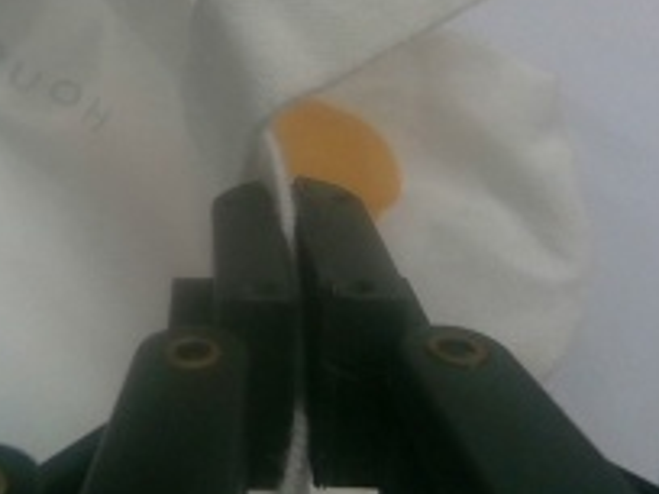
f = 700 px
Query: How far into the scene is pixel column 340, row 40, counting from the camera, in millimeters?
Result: 109 mm
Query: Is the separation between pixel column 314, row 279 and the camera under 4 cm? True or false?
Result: False
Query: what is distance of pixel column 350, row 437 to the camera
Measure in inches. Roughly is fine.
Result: 3 in
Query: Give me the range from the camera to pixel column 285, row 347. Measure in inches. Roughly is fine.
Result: 3 in
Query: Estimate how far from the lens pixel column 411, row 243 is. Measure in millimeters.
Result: 197 mm
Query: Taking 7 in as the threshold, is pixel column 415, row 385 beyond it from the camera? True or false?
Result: False
